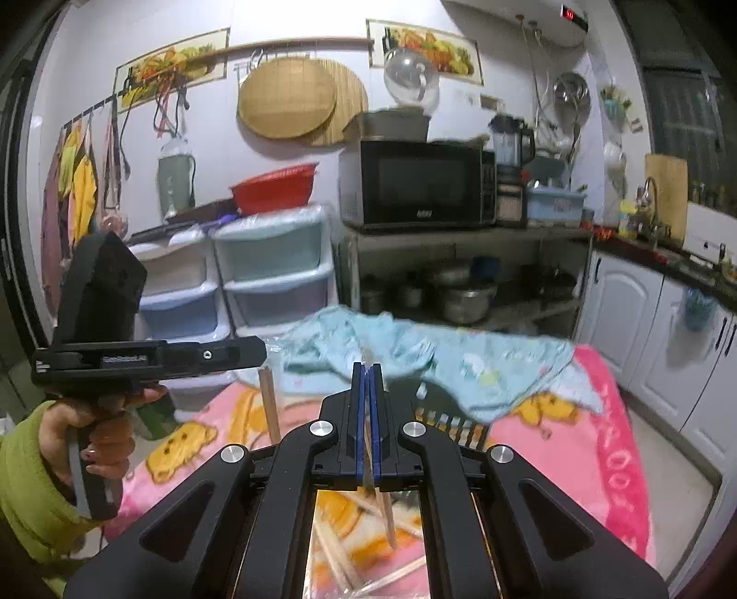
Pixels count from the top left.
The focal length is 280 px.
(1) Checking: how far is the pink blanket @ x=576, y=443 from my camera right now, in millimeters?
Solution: roughly 322 millimeters
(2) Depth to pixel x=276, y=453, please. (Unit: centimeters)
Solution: roughly 6.8 centimeters
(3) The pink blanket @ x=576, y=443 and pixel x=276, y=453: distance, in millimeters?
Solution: roughly 483 millimeters
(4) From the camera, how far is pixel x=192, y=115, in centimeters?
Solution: roughly 78.7 centimeters
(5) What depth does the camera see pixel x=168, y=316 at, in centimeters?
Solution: roughly 77.0 centimeters
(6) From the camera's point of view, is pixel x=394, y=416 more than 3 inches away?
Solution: yes
